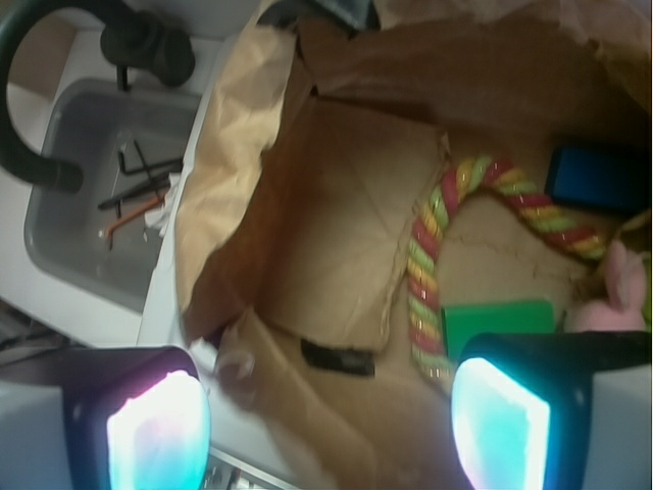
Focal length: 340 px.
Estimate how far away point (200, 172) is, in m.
0.128
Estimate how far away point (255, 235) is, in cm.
22.7
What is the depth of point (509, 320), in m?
0.193
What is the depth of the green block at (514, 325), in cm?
19.9
